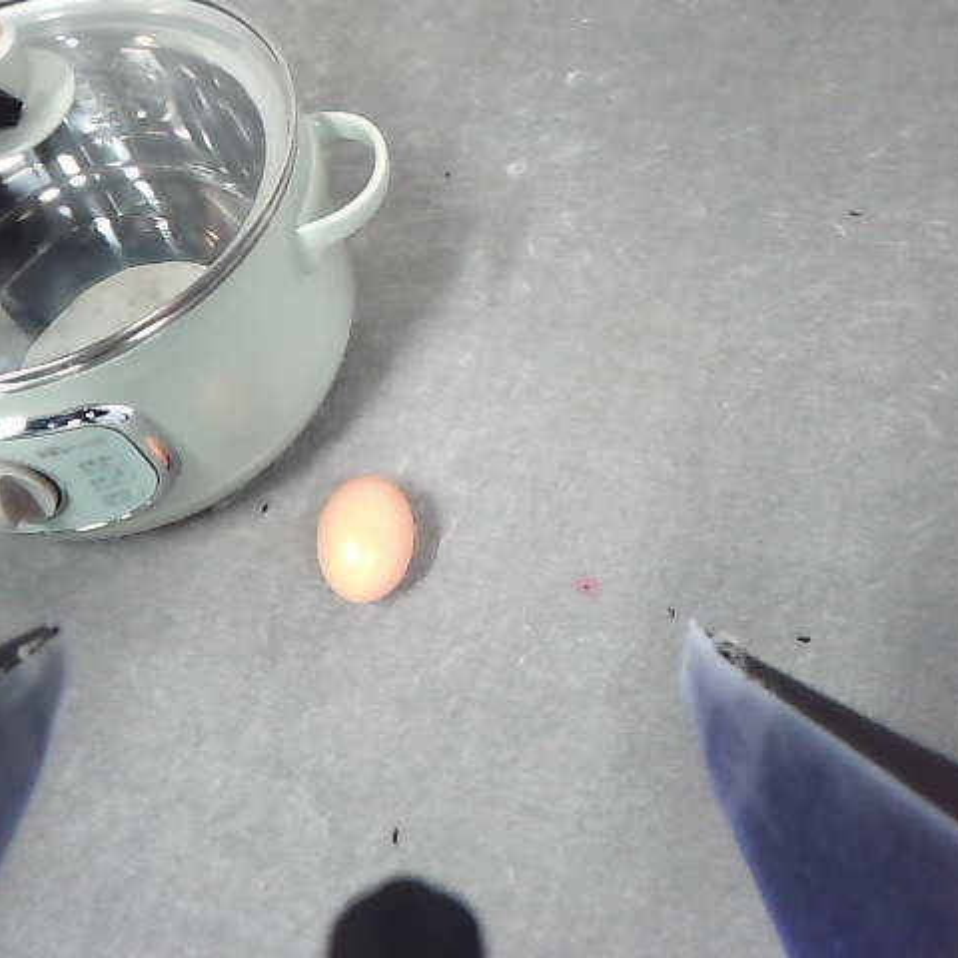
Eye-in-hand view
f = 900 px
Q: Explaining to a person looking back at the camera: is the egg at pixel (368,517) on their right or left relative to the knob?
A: left
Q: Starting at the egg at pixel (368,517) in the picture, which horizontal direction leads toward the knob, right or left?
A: left
